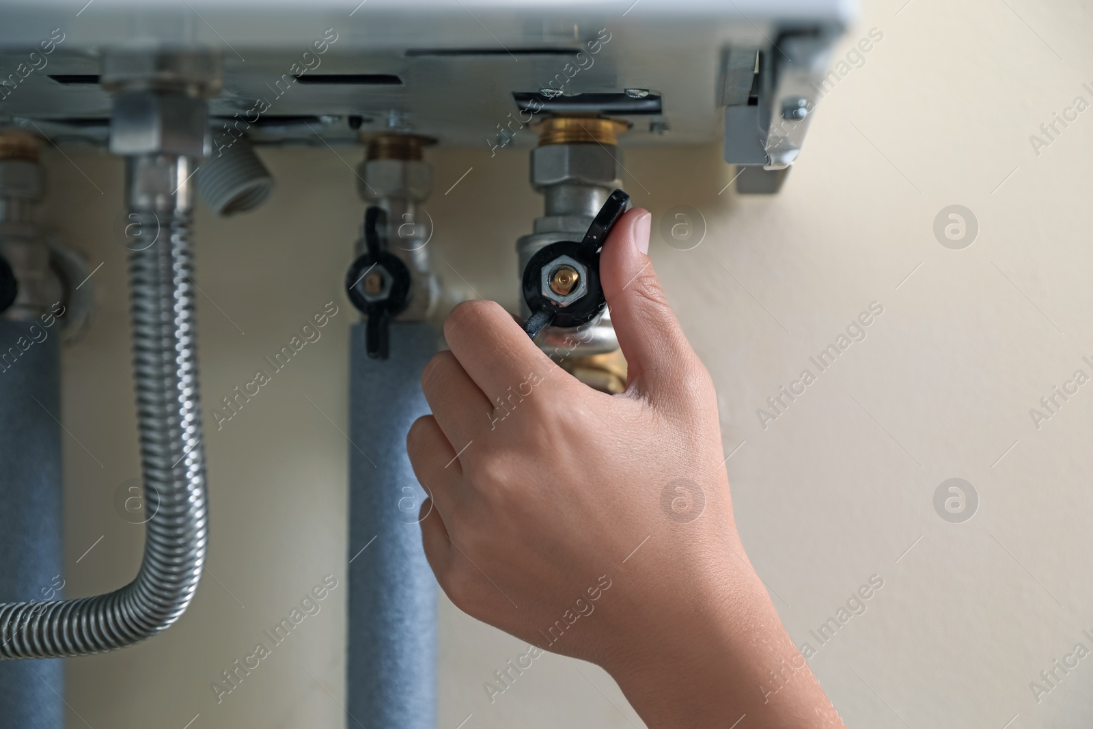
To grasp the black valve handle at [389, 287], what opening width is needed? Answer in inches. Just the number.
Answer:
0.8
From this vantage point, how far off is the black valve handle at [389, 287]? Answer in inches. Just the number.
Answer:
14.5
Let me know the depth of the metal union nut at [160, 125]. Answer in inches. Just the number.
Answer:
12.2
How long is it, the brass nozzle at [579, 130]? Answer in inches. Just the number.
Answer:
1.1
Report the longest visible dimension of the black valve handle at [389, 287]. Answer in inches. Just the number.
Answer:
2.0
